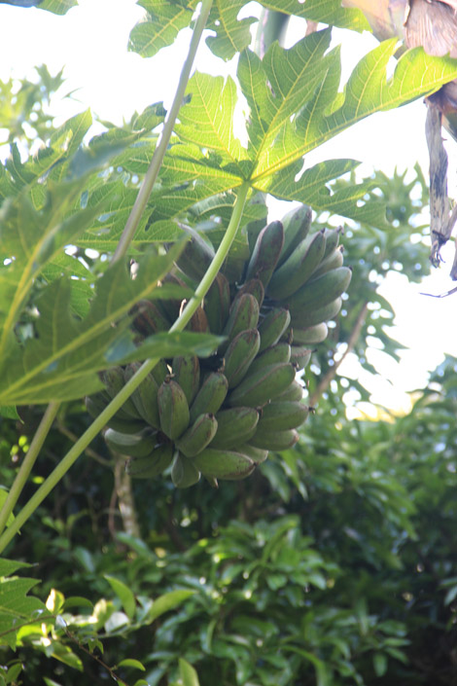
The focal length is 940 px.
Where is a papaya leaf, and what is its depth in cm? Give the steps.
Position in the image: (212, 118)
Opposite edges: (197, 72), (240, 175)
Size in the image = √((240 − 197)² + (175 − 72)²) = 112 px
Physical size ≈ 16.7 cm
Distance = focal length × physical size ÷ size in the image = 940 × 16.7 ÷ 112 = 140.2 cm
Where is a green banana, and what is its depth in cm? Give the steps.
Position in the image: (298, 267)
Opposite edges: (272, 297), (323, 232)
Size in the image = √((323 − 272)² + (297 − 232)²) = 83 px
Physical size ≈ 12.7 cm
Distance = focal length × physical size ÷ size in the image = 940 × 12.7 ÷ 83 = 143.8 cm
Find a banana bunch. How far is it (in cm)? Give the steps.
Position in the image: (240, 370)
Opposite edges: (145, 477), (324, 230)
Size in the image = √((324 − 145)² + (477 − 230)²) = 305 px
Physical size ≈ 45.5 cm
Distance = focal length × physical size ÷ size in the image = 940 × 45.5 ÷ 305 = 140.2 cm
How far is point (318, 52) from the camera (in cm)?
132.8
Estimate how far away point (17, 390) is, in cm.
104.7
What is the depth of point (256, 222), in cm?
151.1
